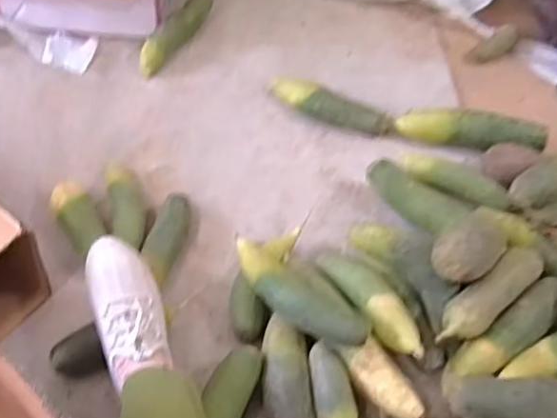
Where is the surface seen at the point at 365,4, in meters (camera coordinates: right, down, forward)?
(0.175, -0.445, 1.375)

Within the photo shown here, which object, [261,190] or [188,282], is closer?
[188,282]

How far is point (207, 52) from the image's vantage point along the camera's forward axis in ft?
4.024

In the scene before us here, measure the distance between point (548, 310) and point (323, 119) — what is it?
499 mm

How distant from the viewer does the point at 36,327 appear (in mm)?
807

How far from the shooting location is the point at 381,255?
2.939 ft

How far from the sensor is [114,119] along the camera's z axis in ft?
3.626

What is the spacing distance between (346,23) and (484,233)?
68.0cm

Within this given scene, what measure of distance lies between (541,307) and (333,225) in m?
0.316

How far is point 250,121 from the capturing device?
1.125 m

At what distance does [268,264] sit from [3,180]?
0.470 m

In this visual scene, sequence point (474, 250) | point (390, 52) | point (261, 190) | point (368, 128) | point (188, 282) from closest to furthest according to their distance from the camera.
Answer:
point (474, 250) < point (188, 282) < point (261, 190) < point (368, 128) < point (390, 52)

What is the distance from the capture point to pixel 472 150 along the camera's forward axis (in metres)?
1.113

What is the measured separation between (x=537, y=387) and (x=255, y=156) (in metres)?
0.558

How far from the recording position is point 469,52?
52.03 inches

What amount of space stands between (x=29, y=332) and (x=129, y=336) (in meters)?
0.215

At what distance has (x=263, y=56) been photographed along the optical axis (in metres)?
1.253

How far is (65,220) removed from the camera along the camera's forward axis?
876mm

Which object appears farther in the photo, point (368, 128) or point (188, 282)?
point (368, 128)

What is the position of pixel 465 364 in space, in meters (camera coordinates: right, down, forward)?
(0.230, 0.200, 0.802)

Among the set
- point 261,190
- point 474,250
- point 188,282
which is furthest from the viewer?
point 261,190

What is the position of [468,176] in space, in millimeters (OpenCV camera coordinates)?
(297, -50, 1037)
